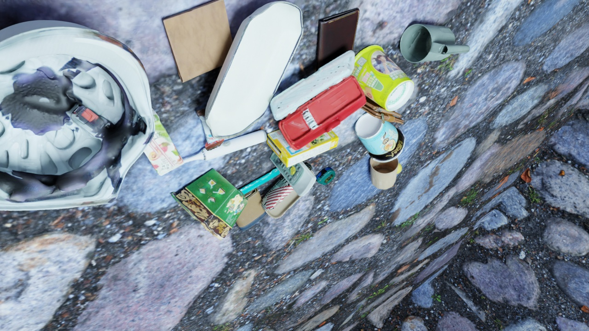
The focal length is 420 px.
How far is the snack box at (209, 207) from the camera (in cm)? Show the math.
Opposite edges: (173, 192), (224, 237)
True size ~ 14.7 cm
Size in pixels = sqrt((224 - 173)**2 + (237 - 192)**2) = 68 px
Depth = focal length * true size / size in pixels = 420 * 14.7 / 68 = 90.8 cm
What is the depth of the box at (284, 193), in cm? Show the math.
Opposite edges: (265, 211), (311, 169)
True size ~ 15.8 cm
Size in pixels = sqrt((311 - 265)**2 + (211 - 169)**2) = 62 px
Depth = focal length * true size / size in pixels = 420 * 15.8 / 62 = 107.0 cm
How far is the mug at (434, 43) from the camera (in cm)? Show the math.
Opposite edges: (401, 52), (468, 45)
True size ~ 15.3 cm
Size in pixels = sqrt((468 - 401)**2 + (52 - 45)**2) = 67 px
Depth = focal length * true size / size in pixels = 420 * 15.3 / 67 = 95.9 cm
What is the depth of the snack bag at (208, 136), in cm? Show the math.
Opposite edges: (196, 111), (219, 145)
True size ~ 7.9 cm
Size in pixels = sqrt((219 - 196)**2 + (145 - 111)**2) = 41 px
Depth = focal length * true size / size in pixels = 420 * 7.9 / 41 = 80.9 cm
